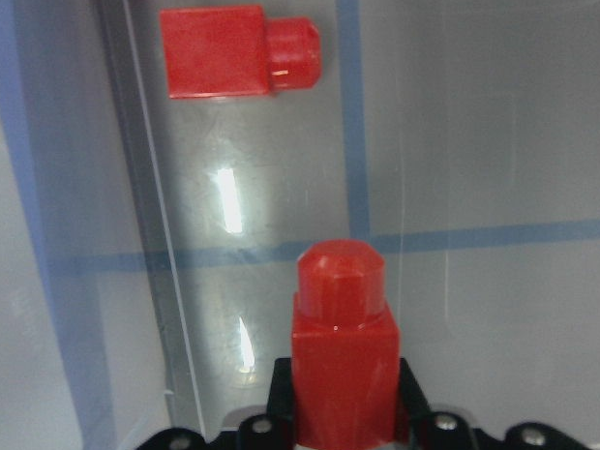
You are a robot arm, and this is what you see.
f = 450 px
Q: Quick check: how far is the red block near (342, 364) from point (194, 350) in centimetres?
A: 12.4
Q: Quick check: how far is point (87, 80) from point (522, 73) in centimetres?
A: 18.8
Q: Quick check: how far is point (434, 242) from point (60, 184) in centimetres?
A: 16.4
